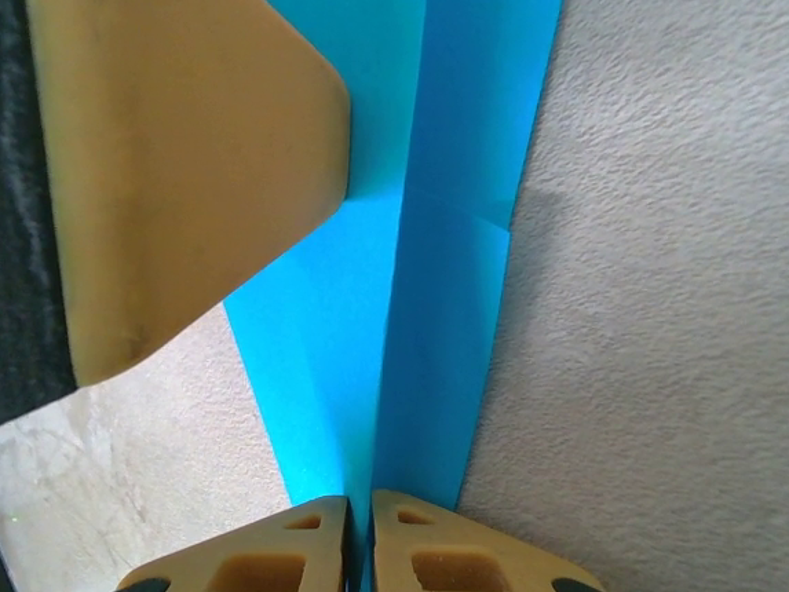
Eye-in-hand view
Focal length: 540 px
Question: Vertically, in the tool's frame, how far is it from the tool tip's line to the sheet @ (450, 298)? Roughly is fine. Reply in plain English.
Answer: A correction of 4 centimeters up.

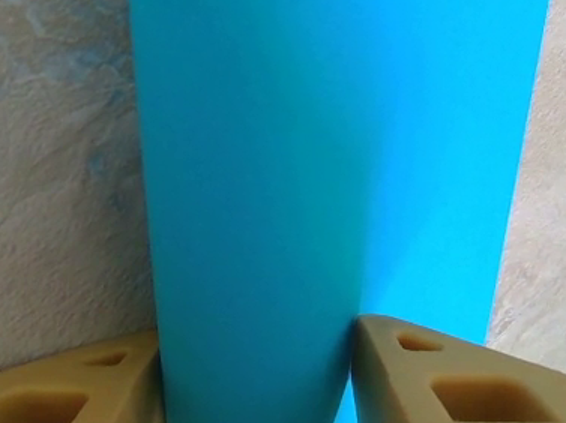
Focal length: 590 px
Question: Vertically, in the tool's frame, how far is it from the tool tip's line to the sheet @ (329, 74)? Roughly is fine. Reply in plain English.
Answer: A correction of 4 centimeters up.

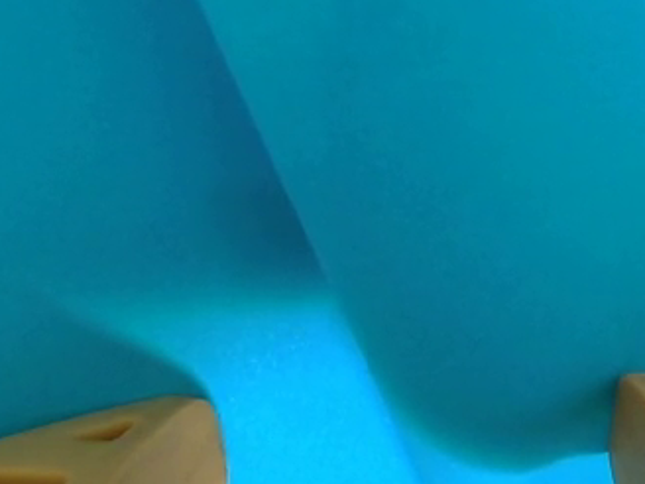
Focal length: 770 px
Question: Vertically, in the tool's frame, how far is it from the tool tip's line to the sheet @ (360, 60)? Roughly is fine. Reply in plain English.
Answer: A correction of 4 centimeters up.

